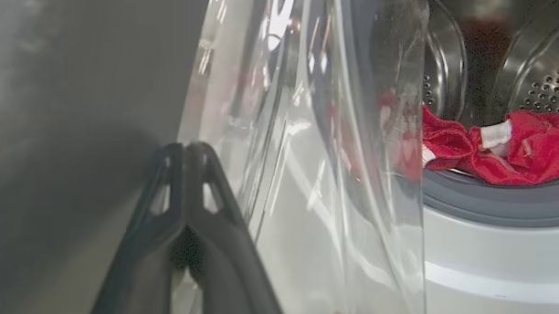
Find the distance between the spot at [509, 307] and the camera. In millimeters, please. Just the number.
525

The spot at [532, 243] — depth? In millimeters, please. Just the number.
504

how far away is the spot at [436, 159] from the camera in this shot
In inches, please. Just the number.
20.9

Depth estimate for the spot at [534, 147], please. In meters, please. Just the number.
0.526

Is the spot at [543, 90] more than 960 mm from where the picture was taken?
no

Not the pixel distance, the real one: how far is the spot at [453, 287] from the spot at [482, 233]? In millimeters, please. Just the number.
68

